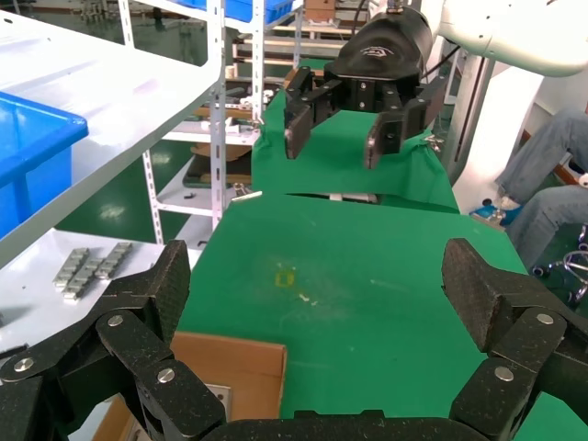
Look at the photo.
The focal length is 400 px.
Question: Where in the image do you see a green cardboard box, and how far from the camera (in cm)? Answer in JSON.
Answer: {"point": null, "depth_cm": null}

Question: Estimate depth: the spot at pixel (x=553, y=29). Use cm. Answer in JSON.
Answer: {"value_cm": 48.7}

